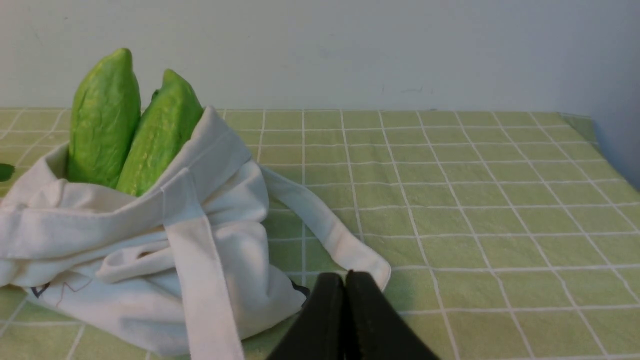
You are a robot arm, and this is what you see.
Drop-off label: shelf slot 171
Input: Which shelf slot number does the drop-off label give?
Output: The label gives shelf slot 171.
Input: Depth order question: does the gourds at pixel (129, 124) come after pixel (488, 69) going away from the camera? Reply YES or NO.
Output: NO
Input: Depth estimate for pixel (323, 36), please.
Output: ~51.7 centimeters
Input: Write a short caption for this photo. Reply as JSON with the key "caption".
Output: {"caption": "Two green vegetables poking out of a white bag on a green checked surface"}
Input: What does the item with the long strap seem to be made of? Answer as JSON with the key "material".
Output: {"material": "fabric"}
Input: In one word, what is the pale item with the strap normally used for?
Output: Carrying
